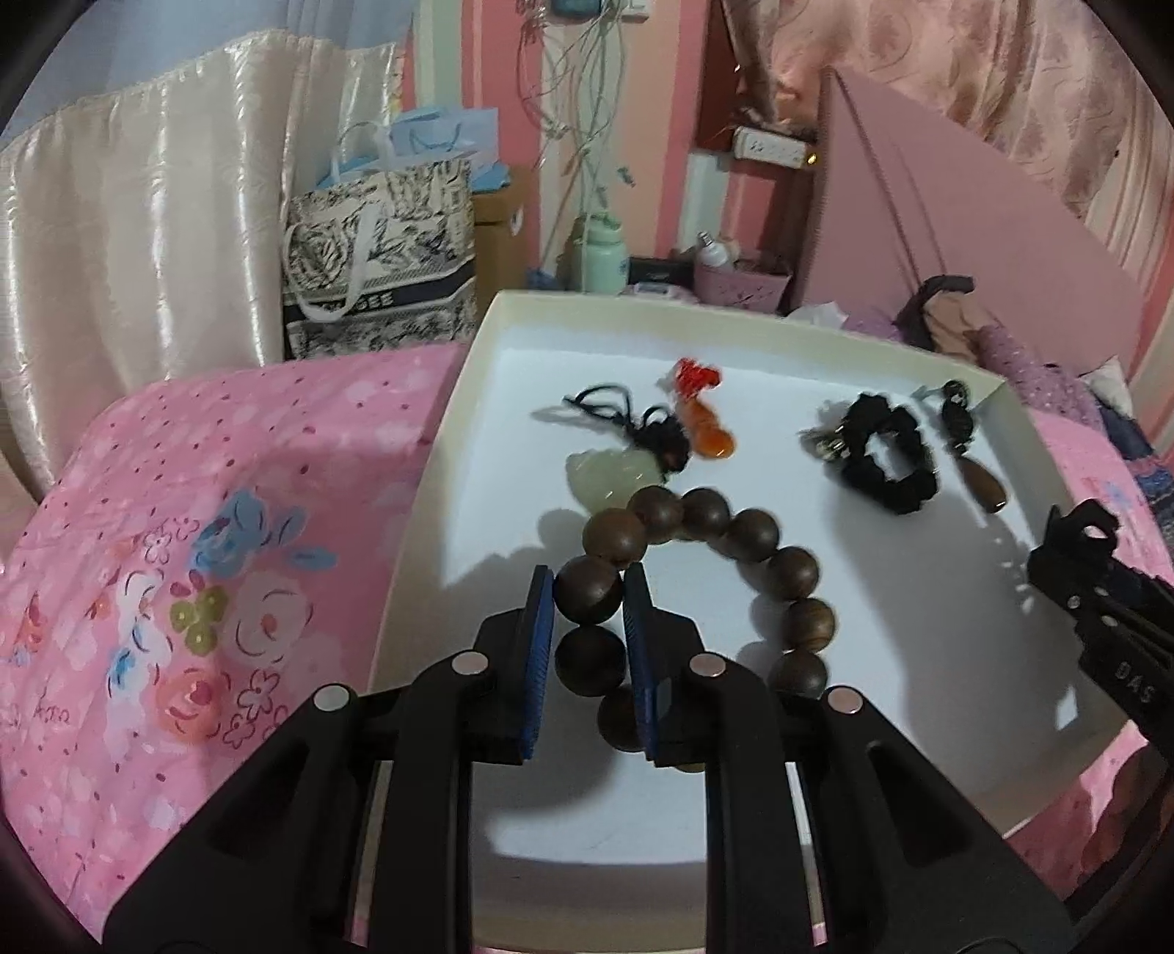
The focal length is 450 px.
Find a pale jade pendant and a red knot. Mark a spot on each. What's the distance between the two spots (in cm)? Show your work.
Pale jade pendant: at (606, 478), depth ≈ 16.5 cm
Red knot: at (697, 378), depth ≈ 19.8 cm
Gap in the image plane ≈ 6.1 cm
Depth gap = 19.8 - 16.5 = 3.3 cm
Straight-line distance = sqrt(gap in the image plane^2 + depth gap^2) = sqrt(6.1^2 + 3.3^2) = 6.9 cm
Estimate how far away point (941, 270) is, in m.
0.715
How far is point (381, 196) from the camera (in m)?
0.407
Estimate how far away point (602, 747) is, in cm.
11.5
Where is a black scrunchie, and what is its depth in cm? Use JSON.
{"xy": [892, 456], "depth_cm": 19.3}
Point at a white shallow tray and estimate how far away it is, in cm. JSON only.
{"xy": [470, 382], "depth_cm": 17.1}
